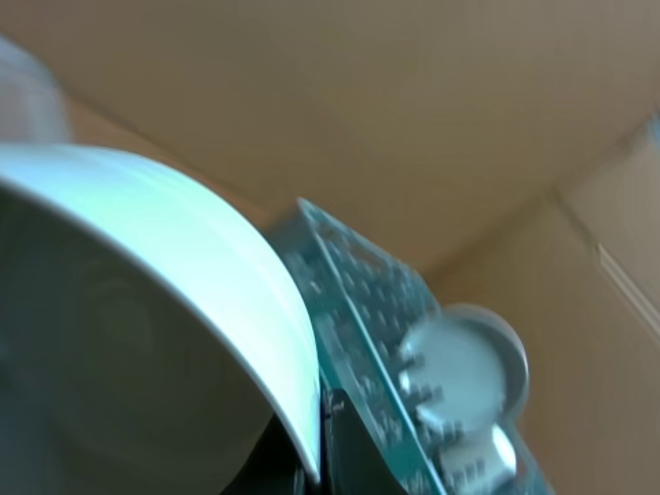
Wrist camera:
estimated depth of the point at (156, 128) (metres)	0.574
3D dist the point at (158, 202) to the point at (96, 33) (metres)	0.489
lens-to-point at (436, 395) distance (metres)	0.678
the point at (129, 200) or the point at (96, 33) in front	point at (129, 200)
